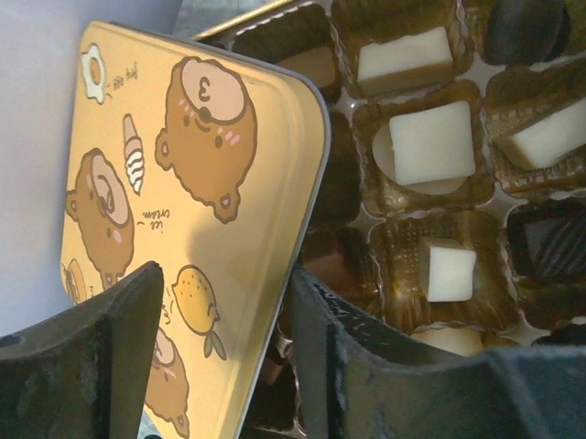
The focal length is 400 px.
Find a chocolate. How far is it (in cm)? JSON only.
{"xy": [553, 230], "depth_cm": 14.0}
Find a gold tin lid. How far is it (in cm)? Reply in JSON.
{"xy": [202, 132], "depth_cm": 14.9}
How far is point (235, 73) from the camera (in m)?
0.132
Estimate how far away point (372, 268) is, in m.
0.152
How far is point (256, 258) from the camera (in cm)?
13.8
